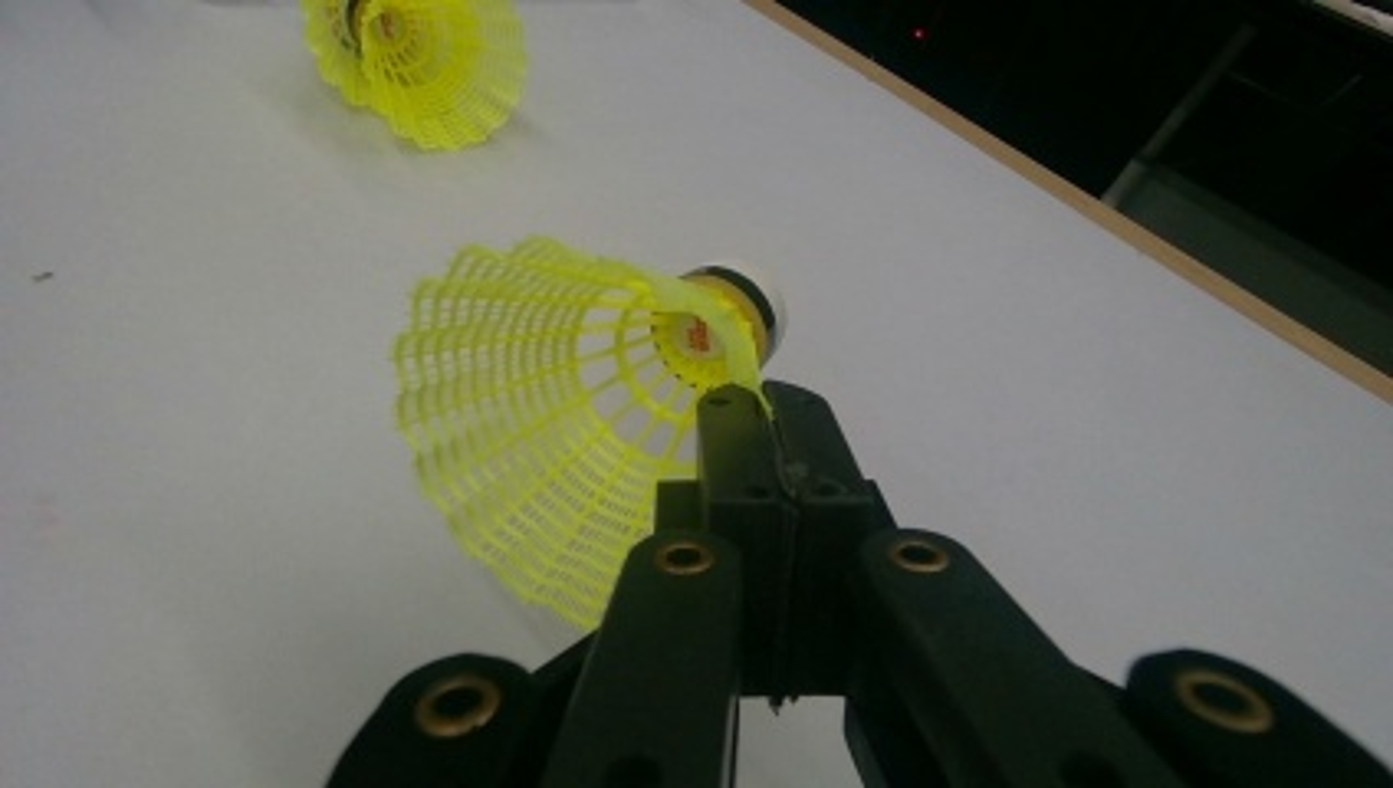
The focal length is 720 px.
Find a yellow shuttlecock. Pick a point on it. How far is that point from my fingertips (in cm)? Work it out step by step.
Where the fingertips would meet: at (751, 449), depth ≈ 11.2 cm
Yellow shuttlecock: at (422, 57), depth ≈ 28.9 cm
Ahead = object depth − fingertip depth = 28.9 − 11.2 = 17.7 cm
Right of the fingertips ≈ -12.0 cm
Down from the fingertips ≈ -14.6 cm
Straight-line distance = √(ahead² + right² + down²) = √(17.7² + (-12.0)² + (-14.6)²) = 25.9 cm
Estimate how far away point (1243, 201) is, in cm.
143.3
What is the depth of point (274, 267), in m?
0.21
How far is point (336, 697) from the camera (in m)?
0.14
